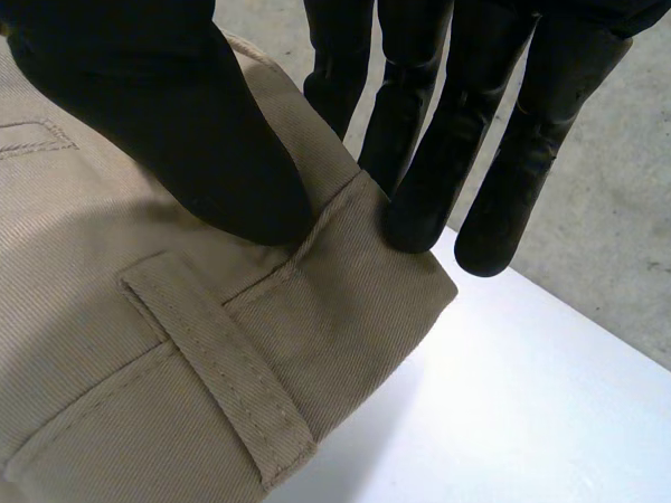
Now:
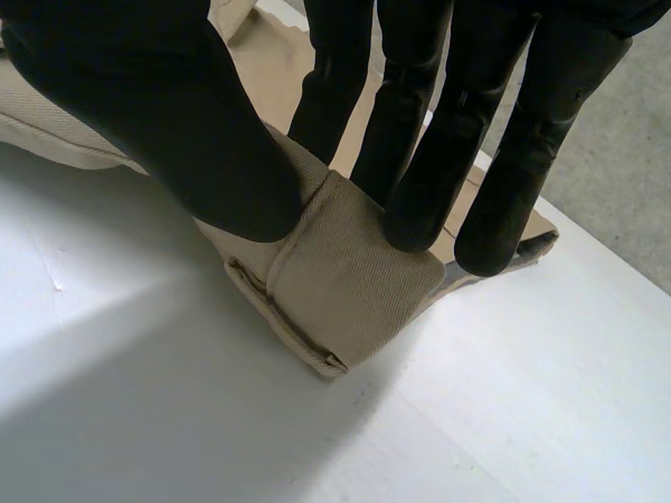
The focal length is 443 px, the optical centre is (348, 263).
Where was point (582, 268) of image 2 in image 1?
[562, 359]
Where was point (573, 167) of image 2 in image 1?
[545, 242]
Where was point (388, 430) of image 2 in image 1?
out of view
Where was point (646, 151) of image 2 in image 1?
[614, 224]
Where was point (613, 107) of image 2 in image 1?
[576, 185]
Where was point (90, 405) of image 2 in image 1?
out of view
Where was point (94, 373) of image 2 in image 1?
out of view
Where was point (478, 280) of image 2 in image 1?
hidden
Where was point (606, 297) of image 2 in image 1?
[590, 391]
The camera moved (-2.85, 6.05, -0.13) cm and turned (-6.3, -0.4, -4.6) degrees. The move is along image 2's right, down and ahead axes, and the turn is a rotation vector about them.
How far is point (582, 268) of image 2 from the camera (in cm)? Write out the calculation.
In image 1: (562, 359)
Lens distortion: small
Corrected for the turn = (562, 359) rotated by (6.3, 0.4, 4.6) degrees = (555, 326)
Shift in y = 326 - 268 = 58 px
Pixels from centre = 326 - 263 = 63 px
Depth = (focal length * move down - pixels from centre * move ahead) / shift = (443 * 6.05 - 63 * (-0.13)) / 58 = (2680.15 - (-8.19)) / 58 = 2688.34 / 58 = 46.4 cm
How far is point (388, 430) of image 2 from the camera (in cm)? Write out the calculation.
In image 1: out of view, so can't triangulate
Estimated depth ~ 17.0 cm
